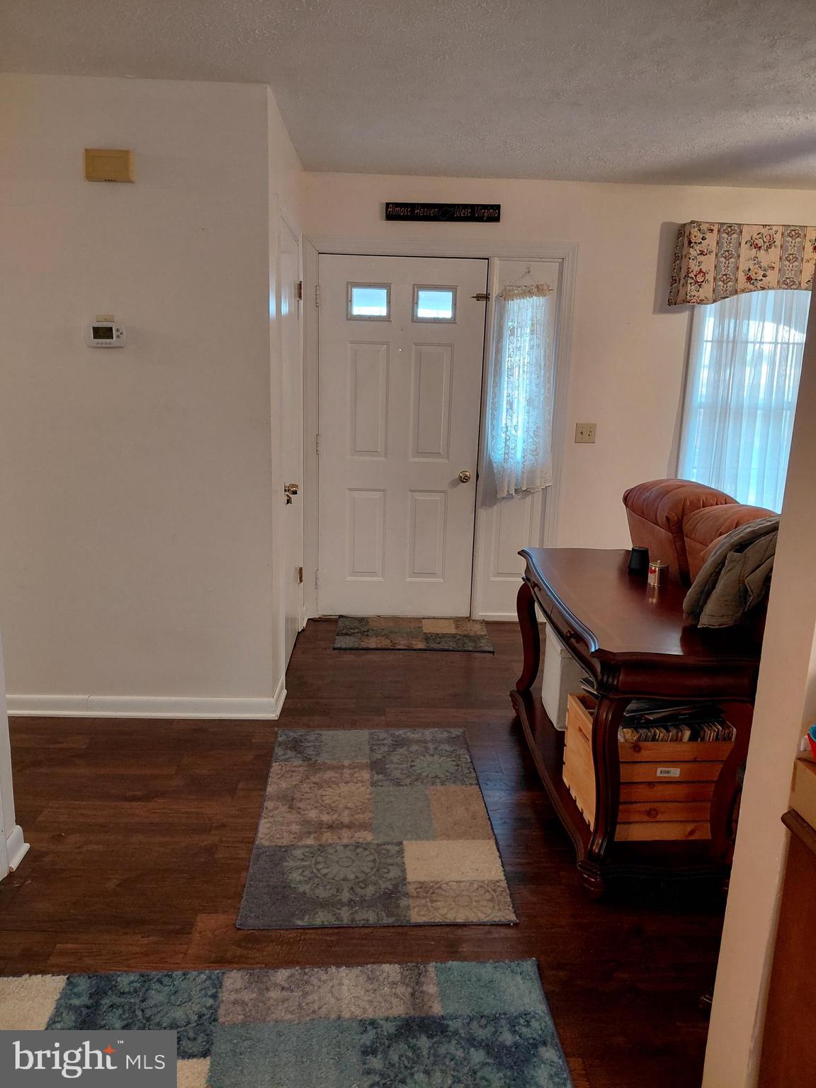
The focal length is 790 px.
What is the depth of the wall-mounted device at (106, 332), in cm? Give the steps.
Edge pixels: (87, 334), (125, 334)
Physical size ≈ 14.5 cm
Apparent size = 125 - 87 = 38 px
Distance from the camera = focal length * physical size / apparent size = 790 * 14.5 / 38 = 301.4 cm
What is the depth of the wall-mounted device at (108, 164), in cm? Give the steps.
Edge pixels: (83, 166), (134, 166)
Physical size ≈ 18.3 cm
Apparent size = 134 - 83 = 51 px
Distance from the camera = focal length * physical size / apparent size = 790 * 18.3 / 51 = 283.5 cm
